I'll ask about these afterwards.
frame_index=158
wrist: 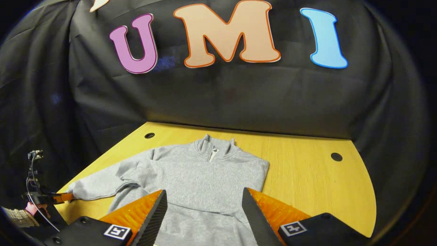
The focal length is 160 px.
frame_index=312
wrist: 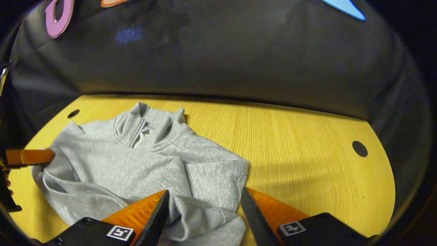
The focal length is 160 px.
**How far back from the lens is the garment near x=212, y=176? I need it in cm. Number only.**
17.1

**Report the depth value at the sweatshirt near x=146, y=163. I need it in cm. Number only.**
18.5

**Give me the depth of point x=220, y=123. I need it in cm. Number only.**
28.8

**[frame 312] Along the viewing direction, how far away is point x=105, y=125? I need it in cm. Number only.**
25.2

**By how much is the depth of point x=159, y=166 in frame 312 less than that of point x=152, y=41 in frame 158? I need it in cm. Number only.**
34.1

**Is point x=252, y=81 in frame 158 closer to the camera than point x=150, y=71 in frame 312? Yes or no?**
No.

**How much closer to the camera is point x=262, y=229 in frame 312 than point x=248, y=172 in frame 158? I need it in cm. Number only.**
33.9

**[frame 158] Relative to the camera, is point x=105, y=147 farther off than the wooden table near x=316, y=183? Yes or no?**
Yes.

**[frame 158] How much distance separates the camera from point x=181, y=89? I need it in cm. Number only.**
63.0

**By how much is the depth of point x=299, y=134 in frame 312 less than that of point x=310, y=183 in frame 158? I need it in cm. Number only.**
10.3

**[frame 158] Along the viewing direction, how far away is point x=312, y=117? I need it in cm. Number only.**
54.6

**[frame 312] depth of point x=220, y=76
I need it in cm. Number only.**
31.6

